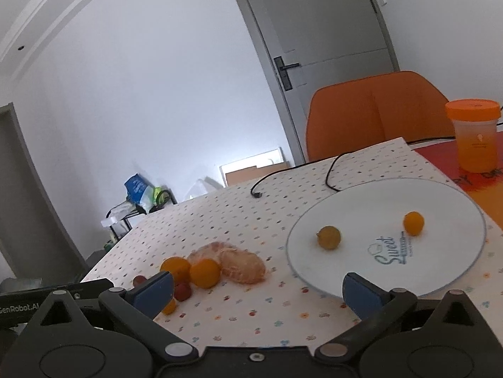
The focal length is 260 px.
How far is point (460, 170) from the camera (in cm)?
33.6
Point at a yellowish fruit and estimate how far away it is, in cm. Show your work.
Pixel: (329, 236)
Edge pixels: (329, 225), (329, 250)
Span in pixels = 250 − 225 = 25 px
Real span ≈ 2.6 cm
Distance from the camera = focal length × real span ÷ span in pixels = 260 × 2.6 ÷ 25 = 27.0 cm
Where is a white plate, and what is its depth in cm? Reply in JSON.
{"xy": [368, 213], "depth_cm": 30.3}
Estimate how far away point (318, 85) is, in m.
1.521
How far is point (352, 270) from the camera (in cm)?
24.4
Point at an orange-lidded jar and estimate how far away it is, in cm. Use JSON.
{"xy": [472, 146], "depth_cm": 29.7}
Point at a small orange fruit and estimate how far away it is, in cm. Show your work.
Pixel: (205, 273)
Edge pixels: (205, 258), (205, 288)
Span in pixels = 288 − 258 = 30 px
Real span ≈ 3.6 cm
Distance from the camera = focal length × real span ÷ span in pixels = 260 × 3.6 ÷ 30 = 31.2 cm
